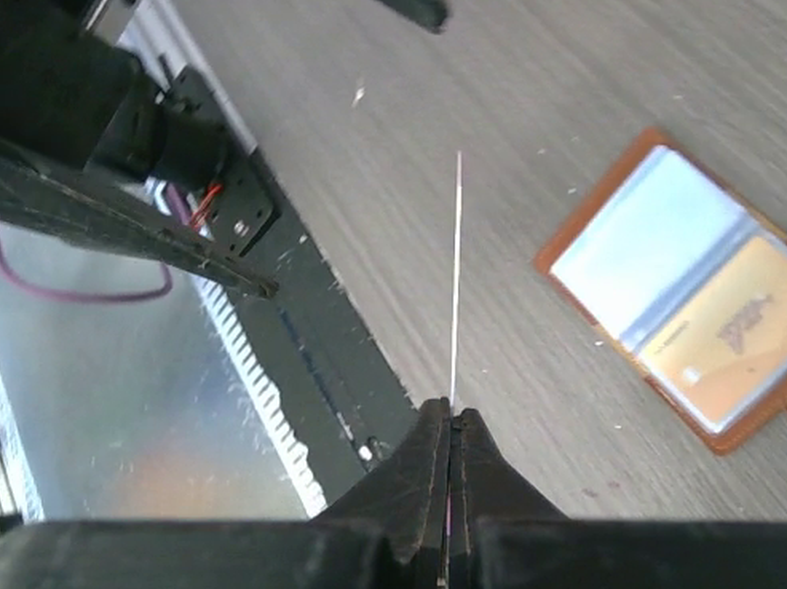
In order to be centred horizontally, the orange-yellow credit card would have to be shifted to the left.
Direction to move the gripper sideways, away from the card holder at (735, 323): left.
